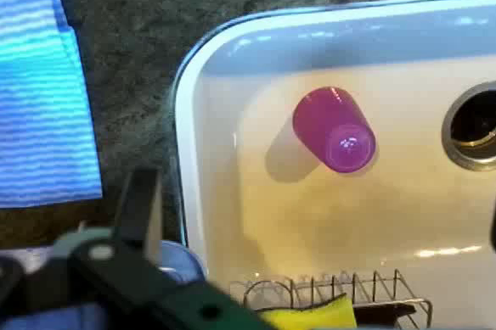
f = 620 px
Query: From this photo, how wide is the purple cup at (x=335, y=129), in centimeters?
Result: 6.7
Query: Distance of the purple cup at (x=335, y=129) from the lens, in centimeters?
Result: 61.2
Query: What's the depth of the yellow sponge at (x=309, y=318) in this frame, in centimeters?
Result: 59.8
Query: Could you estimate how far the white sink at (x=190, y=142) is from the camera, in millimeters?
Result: 464
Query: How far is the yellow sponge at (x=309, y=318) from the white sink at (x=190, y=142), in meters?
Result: 0.245
